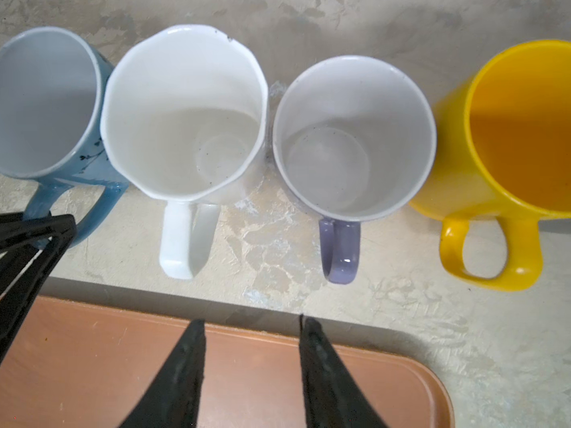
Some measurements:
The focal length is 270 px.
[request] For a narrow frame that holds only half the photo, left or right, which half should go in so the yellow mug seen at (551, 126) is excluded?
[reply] Left.
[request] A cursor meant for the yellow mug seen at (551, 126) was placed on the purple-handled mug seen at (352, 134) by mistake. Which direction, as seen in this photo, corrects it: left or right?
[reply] Right.
